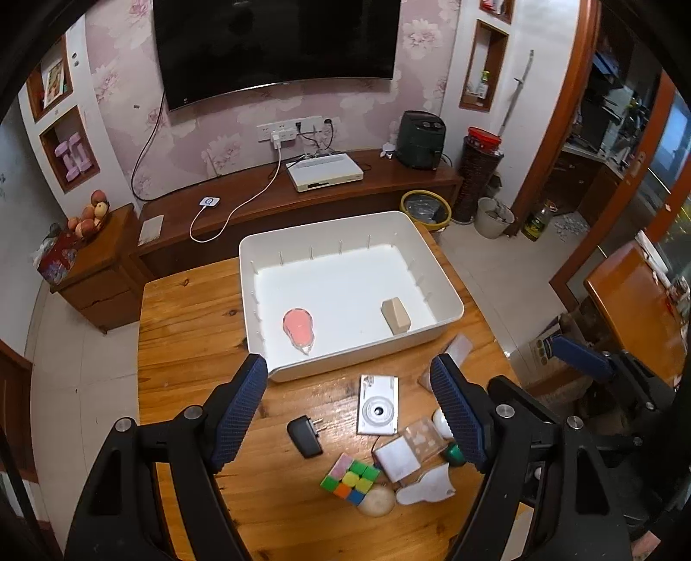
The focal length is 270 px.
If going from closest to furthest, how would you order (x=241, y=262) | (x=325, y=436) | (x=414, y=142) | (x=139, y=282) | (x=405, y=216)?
(x=325, y=436) → (x=241, y=262) → (x=405, y=216) → (x=139, y=282) → (x=414, y=142)

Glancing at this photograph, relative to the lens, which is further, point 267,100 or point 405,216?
point 267,100

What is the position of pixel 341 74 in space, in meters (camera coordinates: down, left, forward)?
(-0.961, 0.022, 0.909)

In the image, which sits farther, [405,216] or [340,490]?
[405,216]

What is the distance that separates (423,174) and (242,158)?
0.93m

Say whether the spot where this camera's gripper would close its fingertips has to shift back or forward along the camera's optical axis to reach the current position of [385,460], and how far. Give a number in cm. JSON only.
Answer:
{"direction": "forward", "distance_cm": 15.7}

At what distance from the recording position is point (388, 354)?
394mm

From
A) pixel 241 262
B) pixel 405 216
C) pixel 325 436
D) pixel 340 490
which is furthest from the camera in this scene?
pixel 405 216

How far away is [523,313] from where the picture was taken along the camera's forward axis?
120.8 centimetres

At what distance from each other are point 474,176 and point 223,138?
1331 mm

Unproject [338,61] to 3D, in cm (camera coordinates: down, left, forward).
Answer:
(-99.8, 3.3, 84.6)

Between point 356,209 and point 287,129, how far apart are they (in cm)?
53.7

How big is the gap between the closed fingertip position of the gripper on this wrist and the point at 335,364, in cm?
23.0

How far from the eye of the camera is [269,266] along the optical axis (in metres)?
0.48

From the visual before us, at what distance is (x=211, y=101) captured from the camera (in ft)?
2.75

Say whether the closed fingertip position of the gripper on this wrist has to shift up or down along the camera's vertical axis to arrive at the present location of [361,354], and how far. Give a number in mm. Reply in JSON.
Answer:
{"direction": "down", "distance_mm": 53}

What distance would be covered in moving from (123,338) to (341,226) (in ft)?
4.28

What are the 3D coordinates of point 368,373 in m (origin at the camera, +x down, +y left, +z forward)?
(0.127, -0.033, 0.382)

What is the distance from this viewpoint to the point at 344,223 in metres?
0.46

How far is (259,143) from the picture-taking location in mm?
1116

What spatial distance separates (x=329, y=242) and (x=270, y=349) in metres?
0.22

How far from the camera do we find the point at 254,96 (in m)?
0.91

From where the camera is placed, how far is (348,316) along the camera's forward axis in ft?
1.43

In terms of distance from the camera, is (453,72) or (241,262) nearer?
(241,262)

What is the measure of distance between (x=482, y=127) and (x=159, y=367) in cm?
191.4

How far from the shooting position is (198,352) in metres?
0.38

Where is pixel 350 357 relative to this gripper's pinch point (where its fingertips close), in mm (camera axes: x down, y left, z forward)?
(56, -5, 213)
